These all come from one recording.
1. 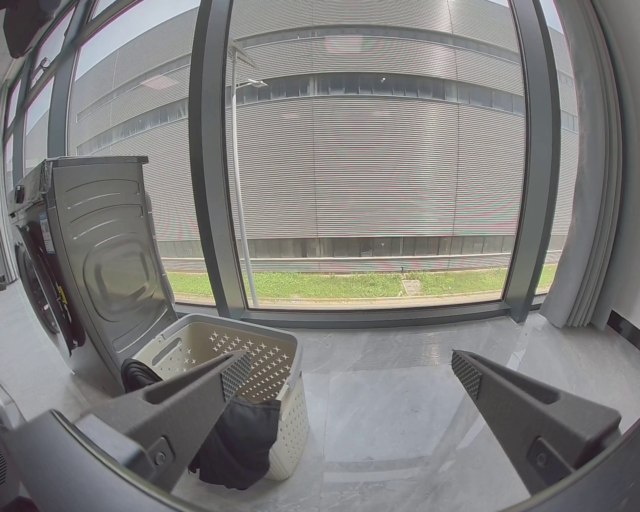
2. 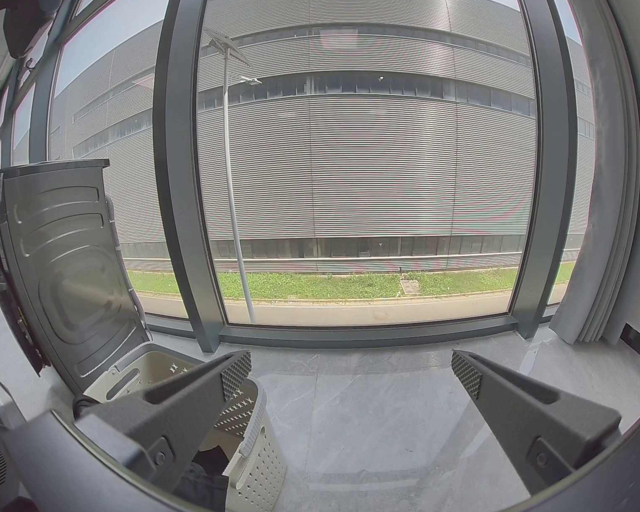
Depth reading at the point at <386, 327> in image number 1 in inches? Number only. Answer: 39.6
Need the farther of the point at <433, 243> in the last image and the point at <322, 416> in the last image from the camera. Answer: point at <433, 243> in the last image
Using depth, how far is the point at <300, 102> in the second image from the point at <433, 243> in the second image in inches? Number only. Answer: 28.6
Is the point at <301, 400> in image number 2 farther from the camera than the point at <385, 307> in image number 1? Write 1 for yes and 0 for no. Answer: 0
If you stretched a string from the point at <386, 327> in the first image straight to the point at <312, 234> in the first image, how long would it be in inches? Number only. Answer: 22.4
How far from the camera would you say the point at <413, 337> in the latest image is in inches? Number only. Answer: 33.8
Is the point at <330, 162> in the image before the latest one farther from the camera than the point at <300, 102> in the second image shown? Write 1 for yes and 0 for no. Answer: 1
